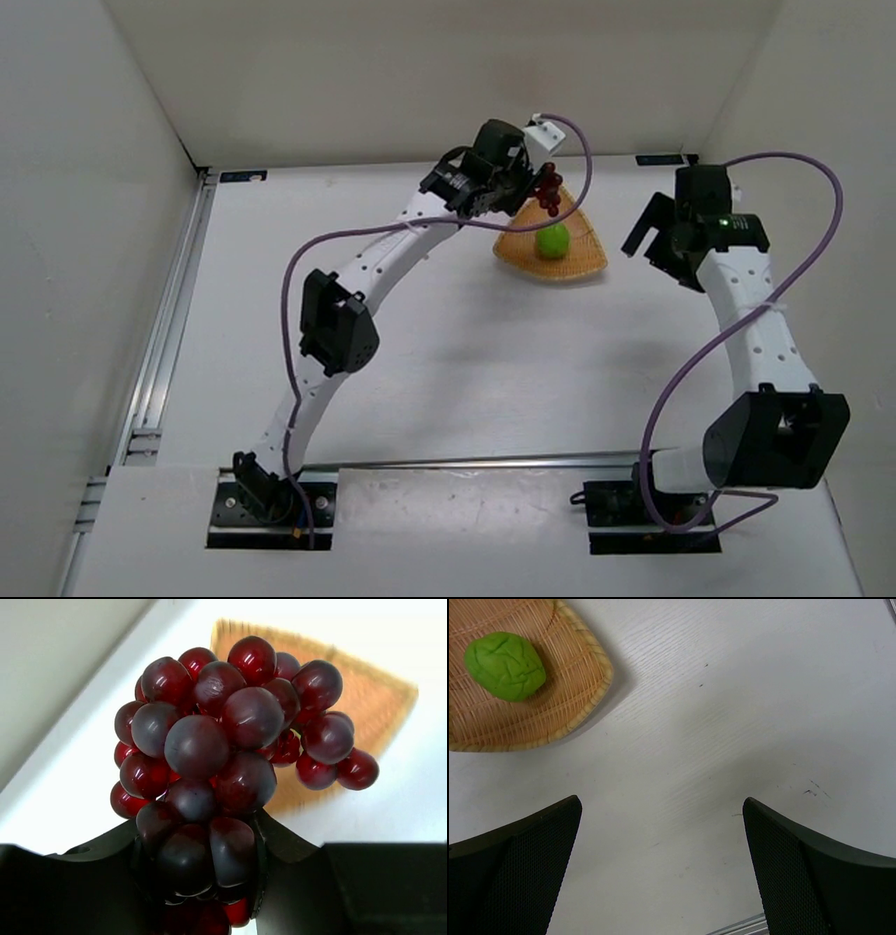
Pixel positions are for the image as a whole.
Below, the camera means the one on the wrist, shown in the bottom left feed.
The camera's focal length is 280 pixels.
Q: Tell me whether the bowl @ (381, 697) is closer to the camera than the surface at (80, 635).
A: Yes
Q: Let me know the depth of the surface at (204, 700).
A: 3.9 inches
Q: Tell me if the surface at (31, 733) is beyond 8 inches from the camera.
A: Yes
Q: Depth reading at the surface at (376, 748)?
A: 11.4 inches
Q: What is the depth value of the surface at (75, 836)?
A: 14.8 inches
